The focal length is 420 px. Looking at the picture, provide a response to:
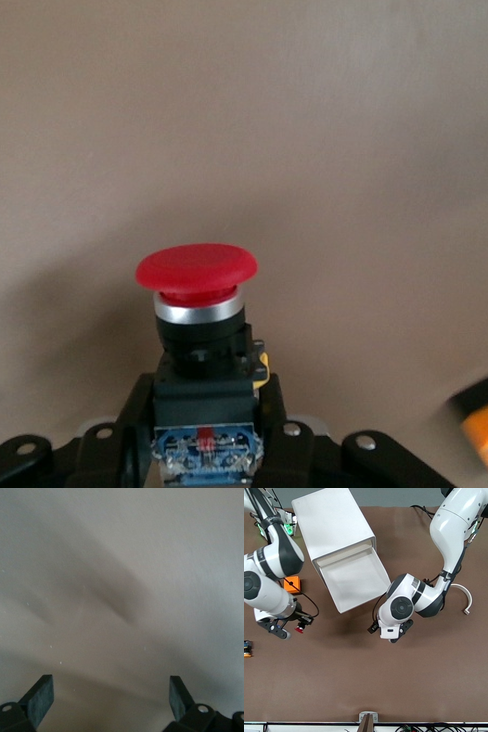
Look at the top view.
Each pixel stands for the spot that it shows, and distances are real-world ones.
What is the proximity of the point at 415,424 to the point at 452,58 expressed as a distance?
321 mm

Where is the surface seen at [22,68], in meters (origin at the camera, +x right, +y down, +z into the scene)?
(-0.180, -0.143, 0.336)

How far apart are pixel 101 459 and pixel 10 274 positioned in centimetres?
32.8

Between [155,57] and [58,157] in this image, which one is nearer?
[155,57]

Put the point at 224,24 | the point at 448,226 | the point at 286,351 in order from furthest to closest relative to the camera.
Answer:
the point at 286,351 > the point at 448,226 > the point at 224,24

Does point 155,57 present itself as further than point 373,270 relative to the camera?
No

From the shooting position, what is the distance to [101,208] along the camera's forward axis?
1.185 ft

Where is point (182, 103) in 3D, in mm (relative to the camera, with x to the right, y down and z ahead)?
(-51, -114, 338)

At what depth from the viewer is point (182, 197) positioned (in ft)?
1.167

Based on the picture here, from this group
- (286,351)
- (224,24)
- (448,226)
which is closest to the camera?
(224,24)

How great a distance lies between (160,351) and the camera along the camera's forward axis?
39.0 cm

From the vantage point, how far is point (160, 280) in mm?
132

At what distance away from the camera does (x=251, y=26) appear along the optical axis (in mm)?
322

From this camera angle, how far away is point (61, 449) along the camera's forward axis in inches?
4.69

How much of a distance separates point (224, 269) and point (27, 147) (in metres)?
0.295

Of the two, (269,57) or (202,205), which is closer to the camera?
(269,57)

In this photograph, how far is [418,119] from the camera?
0.332m

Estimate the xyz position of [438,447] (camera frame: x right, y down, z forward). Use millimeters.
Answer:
(185, 193, 399)

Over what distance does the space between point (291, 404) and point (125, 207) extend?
237 mm

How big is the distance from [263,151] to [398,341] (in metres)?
0.206

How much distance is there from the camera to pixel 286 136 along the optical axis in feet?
1.116

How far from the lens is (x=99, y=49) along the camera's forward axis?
330 mm

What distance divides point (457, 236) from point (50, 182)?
0.349 meters
